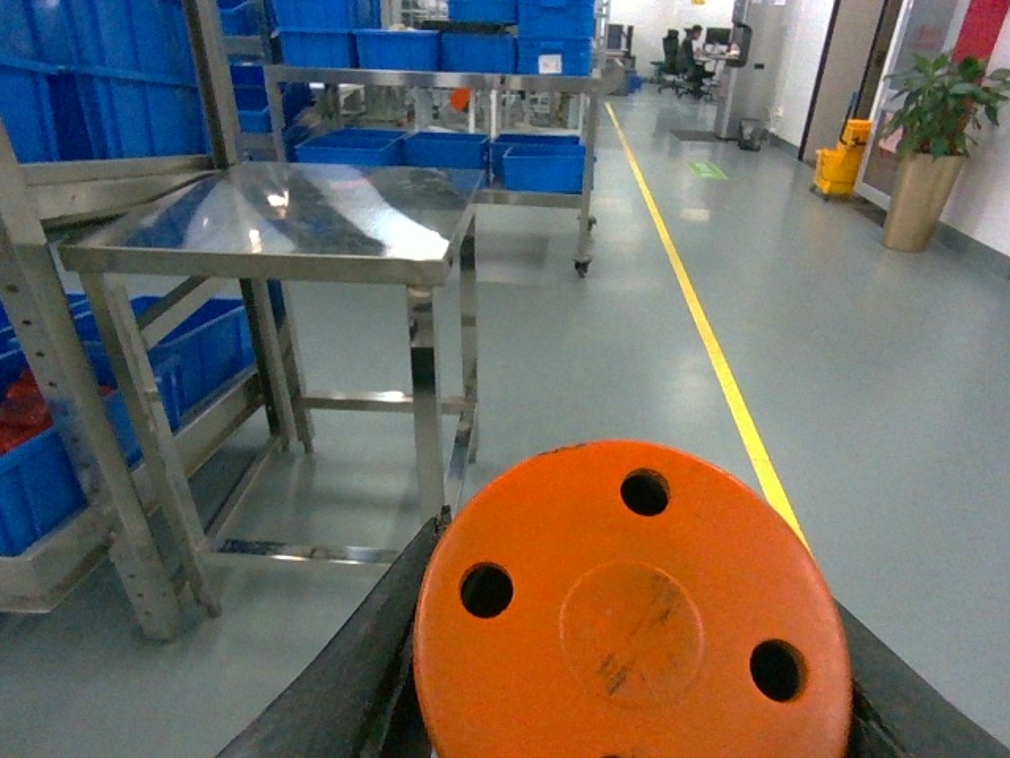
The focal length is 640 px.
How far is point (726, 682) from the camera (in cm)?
6.3
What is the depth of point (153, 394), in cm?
103.4
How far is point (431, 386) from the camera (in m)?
0.975
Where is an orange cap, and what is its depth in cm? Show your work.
Pixel: (632, 634)
Endpoints: (418, 599), (830, 599)
Size in the image = 830 - 418 = 412 px
Actual size: about 4.5 cm
Distance from the camera = focal length * actual size / size in the image = 640 * 4.5 / 412 = 7.0 cm
